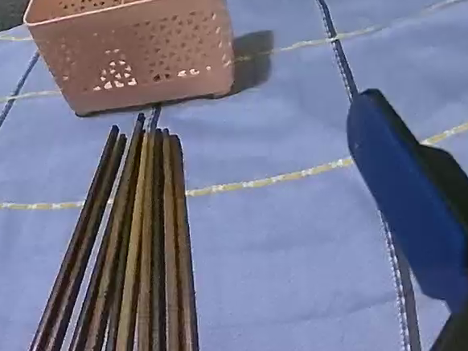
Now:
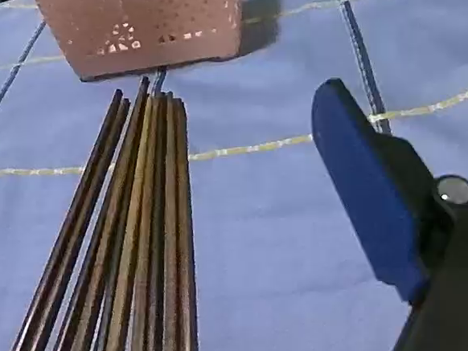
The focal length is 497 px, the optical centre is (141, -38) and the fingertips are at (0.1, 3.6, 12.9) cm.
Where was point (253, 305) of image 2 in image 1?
[251, 333]
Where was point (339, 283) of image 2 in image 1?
[334, 311]
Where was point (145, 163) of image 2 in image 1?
[144, 197]
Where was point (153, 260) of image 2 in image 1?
[154, 291]
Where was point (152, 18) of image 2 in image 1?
[148, 57]
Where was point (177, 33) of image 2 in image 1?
[172, 71]
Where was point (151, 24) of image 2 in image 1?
[147, 62]
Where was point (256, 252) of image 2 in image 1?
[254, 283]
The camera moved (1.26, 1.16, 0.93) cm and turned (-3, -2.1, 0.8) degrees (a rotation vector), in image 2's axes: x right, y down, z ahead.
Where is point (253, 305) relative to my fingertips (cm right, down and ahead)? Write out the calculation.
In image 1: (251, 333)
Lens distortion: too large to triangulate
Depth ≈ 20.3 cm
Right of the camera ≈ 5.6 cm
Down from the camera ≈ 17.4 cm
From the fingertips = (right, down, depth) - fingertips = (5.6, 17.4, 20.3) - (0.1, 3.6, 12.9) = (5.5, 13.8, 7.4) cm
Between the fingers? no
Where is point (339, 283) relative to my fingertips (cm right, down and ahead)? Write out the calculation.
In image 1: (334, 311)
Lens distortion: too large to triangulate
Depth ≈ 19.5 cm
Right of the camera ≈ 9.9 cm
Down from the camera ≈ 16.0 cm
From the fingertips = (right, down, depth) - fingertips = (9.9, 16.0, 19.5) - (0.1, 3.6, 12.9) = (9.8, 12.4, 6.6) cm
Between the fingers? no
